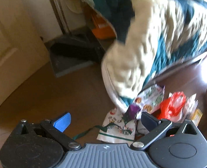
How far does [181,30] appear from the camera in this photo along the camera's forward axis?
0.490ft

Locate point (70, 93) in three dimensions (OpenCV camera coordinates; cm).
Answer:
(-14.5, 4.1, 46.5)

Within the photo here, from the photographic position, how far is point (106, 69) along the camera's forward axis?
132mm

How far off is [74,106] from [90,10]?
499mm

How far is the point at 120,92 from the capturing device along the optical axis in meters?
0.134

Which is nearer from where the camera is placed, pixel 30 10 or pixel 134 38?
pixel 134 38

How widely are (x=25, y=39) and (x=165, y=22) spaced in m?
0.558

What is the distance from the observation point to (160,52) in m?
0.173

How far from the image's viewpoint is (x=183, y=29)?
149 mm

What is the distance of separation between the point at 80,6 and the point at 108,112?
545mm

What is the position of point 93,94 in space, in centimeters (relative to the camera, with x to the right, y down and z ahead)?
(-4.1, 4.4, 45.2)

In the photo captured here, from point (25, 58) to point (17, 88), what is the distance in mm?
197

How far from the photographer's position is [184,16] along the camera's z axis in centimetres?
11.9

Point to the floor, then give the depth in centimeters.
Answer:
[48, 94], 47.1 centimeters

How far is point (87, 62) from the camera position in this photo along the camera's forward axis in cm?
53.0

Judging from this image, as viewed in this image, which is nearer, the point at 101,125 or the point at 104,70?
the point at 104,70

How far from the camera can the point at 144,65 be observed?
0.427 ft

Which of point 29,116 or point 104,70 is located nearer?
point 104,70
